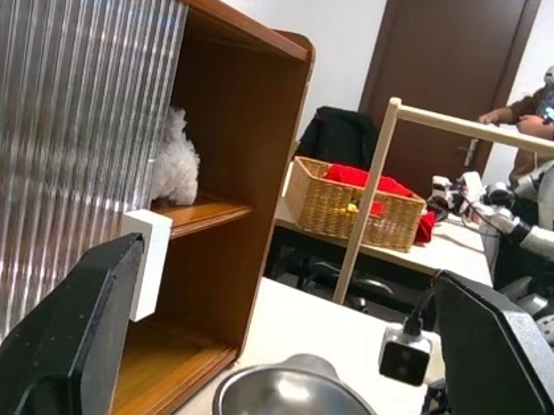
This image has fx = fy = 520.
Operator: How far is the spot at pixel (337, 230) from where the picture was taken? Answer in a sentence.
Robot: The spot at pixel (337, 230) appears at a camera distance of 128 centimetres.
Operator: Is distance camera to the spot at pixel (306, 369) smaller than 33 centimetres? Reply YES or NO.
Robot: NO
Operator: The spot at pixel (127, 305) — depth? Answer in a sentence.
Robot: The spot at pixel (127, 305) appears at a camera distance of 10 centimetres.
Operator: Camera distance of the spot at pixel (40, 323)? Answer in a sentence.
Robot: The camera is separated from the spot at pixel (40, 323) by 8 centimetres.
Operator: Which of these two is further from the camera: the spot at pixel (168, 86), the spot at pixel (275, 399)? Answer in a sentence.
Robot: Of the spot at pixel (168, 86) and the spot at pixel (275, 399), the one sitting further away is the spot at pixel (275, 399).
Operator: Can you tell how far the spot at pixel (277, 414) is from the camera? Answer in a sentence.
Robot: In camera coordinates, the spot at pixel (277, 414) has a depth of 44 centimetres.
